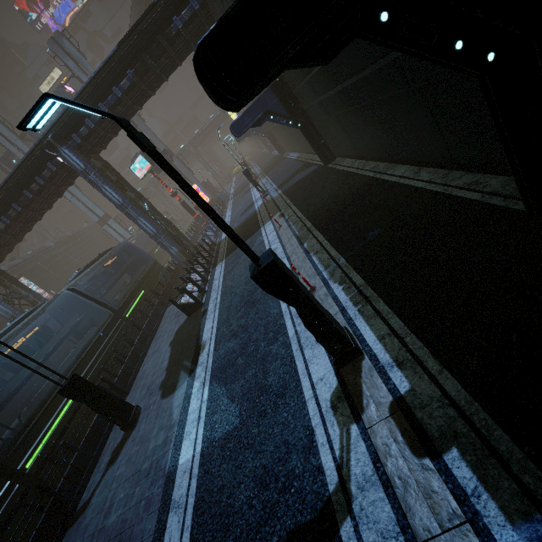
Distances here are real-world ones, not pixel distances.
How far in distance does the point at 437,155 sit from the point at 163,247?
18808 mm

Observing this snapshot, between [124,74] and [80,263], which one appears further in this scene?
[80,263]

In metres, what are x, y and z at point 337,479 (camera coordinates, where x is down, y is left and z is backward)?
(2.86, -0.91, -3.72)

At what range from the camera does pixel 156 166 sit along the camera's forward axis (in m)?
31.1

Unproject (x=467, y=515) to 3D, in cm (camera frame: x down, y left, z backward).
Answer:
(245, -197, -272)

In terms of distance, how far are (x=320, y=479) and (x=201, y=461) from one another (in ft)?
9.82

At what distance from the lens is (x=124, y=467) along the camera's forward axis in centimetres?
752

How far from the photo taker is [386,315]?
5.12 m

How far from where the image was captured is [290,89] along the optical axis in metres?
13.5

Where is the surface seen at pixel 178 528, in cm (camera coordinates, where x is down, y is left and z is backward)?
(466, 168, -491)

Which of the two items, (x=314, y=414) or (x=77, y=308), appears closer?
(x=314, y=414)

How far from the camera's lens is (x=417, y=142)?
7746 millimetres

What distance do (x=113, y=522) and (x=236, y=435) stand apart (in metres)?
3.85

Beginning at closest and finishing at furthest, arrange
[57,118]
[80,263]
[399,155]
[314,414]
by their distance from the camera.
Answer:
[314,414] < [399,155] < [57,118] < [80,263]

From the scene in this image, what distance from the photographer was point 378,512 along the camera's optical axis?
3.19 metres

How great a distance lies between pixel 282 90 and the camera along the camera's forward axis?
44.2 ft

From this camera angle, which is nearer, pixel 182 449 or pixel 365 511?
pixel 365 511

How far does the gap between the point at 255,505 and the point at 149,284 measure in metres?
18.1

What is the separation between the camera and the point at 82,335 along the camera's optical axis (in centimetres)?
1406

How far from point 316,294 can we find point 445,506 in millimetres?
4721

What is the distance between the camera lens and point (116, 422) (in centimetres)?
870

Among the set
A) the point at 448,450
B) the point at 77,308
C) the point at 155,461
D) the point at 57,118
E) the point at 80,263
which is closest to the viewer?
the point at 448,450

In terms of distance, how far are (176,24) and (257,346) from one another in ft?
61.9
